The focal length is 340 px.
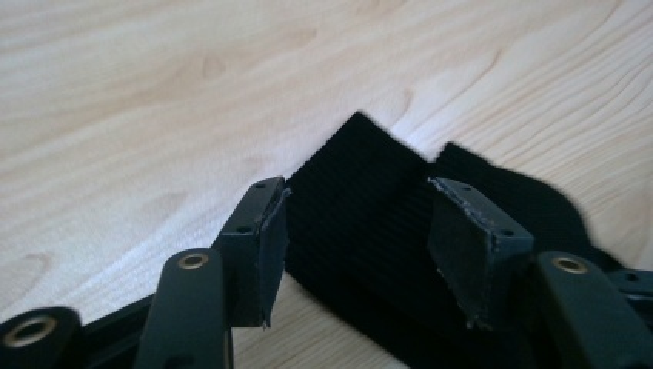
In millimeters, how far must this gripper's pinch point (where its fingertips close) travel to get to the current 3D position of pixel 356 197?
7

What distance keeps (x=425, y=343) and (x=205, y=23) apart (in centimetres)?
18.1

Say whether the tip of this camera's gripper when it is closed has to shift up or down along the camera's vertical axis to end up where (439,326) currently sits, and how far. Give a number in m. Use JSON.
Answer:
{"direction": "down", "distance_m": 0.034}

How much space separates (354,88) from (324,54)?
0.027 meters

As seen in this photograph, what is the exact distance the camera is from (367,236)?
0.361ft

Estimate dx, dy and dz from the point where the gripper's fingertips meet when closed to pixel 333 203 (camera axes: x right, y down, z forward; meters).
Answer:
(-0.007, -0.001, 0.006)

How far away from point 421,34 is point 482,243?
154 millimetres

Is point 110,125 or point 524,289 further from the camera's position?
point 110,125

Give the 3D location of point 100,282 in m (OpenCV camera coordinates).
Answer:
(-0.081, 0.035, 0.119)

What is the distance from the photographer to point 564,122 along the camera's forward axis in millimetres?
168

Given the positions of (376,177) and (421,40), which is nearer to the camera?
(376,177)

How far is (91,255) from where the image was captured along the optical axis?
12.2cm

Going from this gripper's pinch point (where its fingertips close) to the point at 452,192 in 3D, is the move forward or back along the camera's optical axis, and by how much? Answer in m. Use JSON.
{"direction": "back", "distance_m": 0.027}

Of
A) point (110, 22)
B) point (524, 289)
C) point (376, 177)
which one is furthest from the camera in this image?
point (110, 22)

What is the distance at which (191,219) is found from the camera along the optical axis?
13.1 cm

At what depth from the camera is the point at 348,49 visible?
0.177 m

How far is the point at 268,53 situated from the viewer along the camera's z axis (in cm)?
17.2

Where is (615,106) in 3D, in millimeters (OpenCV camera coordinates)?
(152, -41, 175)

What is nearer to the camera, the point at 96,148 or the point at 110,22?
the point at 96,148

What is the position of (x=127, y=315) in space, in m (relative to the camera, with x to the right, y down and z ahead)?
(-0.037, 0.024, 0.062)

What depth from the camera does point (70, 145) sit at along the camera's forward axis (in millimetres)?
140

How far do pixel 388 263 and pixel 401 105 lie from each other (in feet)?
0.295

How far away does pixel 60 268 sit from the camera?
11.9 centimetres

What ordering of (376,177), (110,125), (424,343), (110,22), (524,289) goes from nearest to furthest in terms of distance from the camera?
(524,289) → (424,343) → (376,177) → (110,125) → (110,22)

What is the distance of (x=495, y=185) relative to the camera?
116 millimetres

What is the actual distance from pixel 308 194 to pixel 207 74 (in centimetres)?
8.7

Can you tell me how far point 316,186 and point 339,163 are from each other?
0.014m
